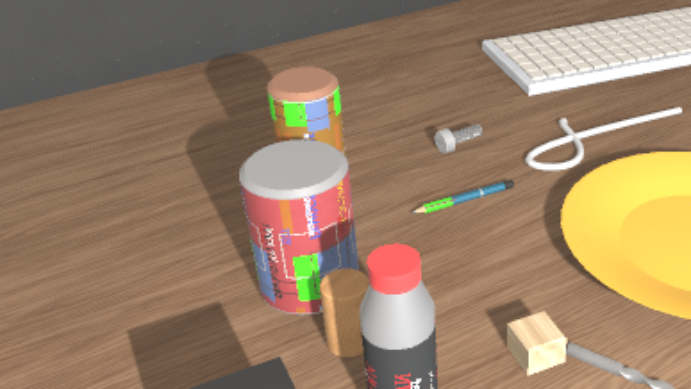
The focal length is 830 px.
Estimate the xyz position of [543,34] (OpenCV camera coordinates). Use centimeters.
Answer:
(23.7, -19.3, 97.4)

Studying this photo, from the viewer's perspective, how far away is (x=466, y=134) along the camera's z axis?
79.7cm

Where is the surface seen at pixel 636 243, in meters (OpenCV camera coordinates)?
(0.236, 0.040, 0.649)

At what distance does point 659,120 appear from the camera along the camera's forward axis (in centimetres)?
81.8

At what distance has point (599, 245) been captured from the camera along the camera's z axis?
0.640 meters

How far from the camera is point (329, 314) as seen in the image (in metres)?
0.567

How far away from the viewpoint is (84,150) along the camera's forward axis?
2.807ft

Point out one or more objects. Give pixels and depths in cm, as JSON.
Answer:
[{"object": "pencil", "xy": [465, 197], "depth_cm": 72.3}, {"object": "bottle", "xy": [399, 341], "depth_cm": 48.1}]

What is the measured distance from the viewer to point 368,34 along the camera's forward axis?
104.7 centimetres

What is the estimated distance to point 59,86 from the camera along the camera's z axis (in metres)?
0.953

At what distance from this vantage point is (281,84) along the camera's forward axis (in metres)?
0.642
